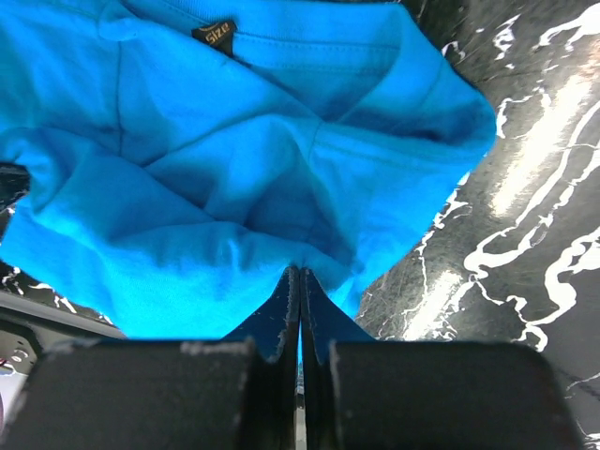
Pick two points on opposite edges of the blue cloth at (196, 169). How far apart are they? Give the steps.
True size ≈ 18.6 cm
Edge pixels: (28, 169), (471, 169)
Size in the image = 471 - 28 = 443 px
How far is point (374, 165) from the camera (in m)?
0.148
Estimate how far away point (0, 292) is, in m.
0.324
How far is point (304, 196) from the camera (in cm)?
17.1
